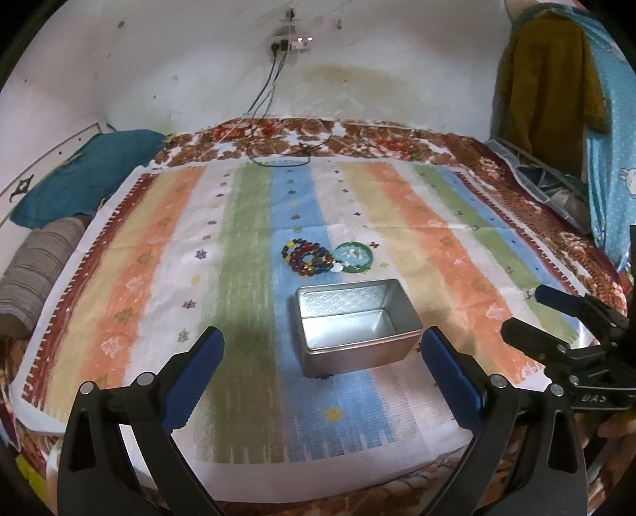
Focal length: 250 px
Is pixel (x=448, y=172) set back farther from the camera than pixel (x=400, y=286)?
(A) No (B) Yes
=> (B)
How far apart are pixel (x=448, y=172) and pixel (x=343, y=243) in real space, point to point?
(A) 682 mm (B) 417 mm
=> (A)
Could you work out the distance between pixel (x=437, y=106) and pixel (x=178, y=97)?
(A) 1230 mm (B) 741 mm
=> (A)
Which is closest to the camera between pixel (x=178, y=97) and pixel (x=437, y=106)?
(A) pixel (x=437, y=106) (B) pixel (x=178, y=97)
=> (B)
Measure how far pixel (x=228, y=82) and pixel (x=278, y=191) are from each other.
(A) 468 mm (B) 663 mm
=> (B)
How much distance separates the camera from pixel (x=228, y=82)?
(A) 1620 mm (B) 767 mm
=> (B)
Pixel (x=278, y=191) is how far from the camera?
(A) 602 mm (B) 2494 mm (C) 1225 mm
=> (A)
